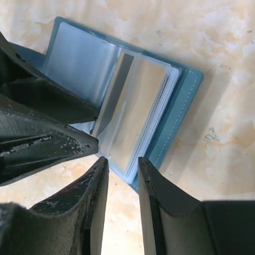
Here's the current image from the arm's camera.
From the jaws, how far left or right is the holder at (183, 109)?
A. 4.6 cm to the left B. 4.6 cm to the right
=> B
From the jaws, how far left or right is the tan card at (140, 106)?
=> 1.3 cm to the right
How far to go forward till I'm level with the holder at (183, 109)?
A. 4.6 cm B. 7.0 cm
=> A
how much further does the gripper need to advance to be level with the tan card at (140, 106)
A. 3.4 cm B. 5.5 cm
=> B
